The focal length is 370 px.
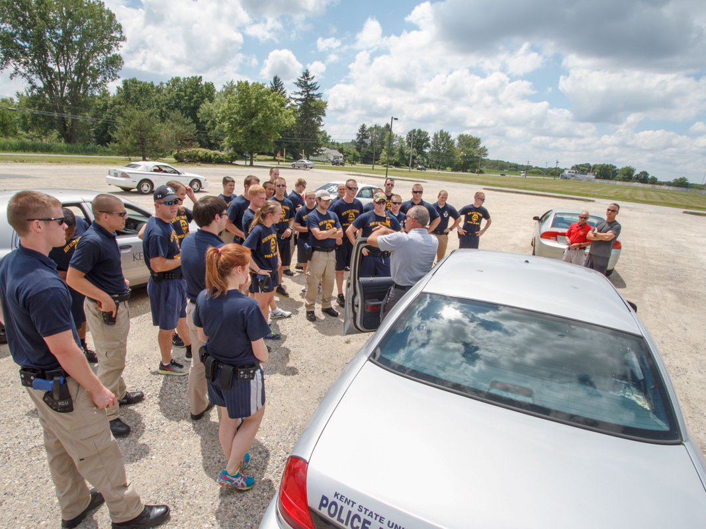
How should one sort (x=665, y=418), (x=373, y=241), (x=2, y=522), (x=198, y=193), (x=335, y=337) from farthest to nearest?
(x=198, y=193)
(x=335, y=337)
(x=373, y=241)
(x=2, y=522)
(x=665, y=418)

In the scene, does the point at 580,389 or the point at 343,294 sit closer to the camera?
the point at 580,389

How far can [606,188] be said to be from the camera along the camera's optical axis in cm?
6707

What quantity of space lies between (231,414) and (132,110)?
43479mm

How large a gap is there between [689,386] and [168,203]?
20.0 ft

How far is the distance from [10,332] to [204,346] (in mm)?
967

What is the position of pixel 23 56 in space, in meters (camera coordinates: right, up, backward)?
(-43.78, 27.64, -49.26)

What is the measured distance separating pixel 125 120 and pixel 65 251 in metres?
40.7

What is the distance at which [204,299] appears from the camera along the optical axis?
7.70 feet

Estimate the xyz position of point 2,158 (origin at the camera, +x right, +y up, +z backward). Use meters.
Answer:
(-31.16, 9.45, -32.99)

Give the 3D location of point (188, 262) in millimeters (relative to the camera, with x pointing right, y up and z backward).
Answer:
(-1359, 19, -3069)

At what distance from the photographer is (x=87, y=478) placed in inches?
81.3

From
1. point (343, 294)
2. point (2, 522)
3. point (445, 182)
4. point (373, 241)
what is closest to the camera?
point (2, 522)

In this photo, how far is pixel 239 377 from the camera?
7.76 feet

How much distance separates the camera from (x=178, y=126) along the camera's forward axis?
138 ft

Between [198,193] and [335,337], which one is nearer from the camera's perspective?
[335,337]

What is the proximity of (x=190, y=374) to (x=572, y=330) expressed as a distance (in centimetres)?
287

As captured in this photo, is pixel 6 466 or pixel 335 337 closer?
pixel 6 466

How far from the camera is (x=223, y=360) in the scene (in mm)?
2370

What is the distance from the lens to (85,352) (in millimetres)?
3914

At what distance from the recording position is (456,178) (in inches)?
2263

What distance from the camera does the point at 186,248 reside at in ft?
10.1

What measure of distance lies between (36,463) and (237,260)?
2242 millimetres
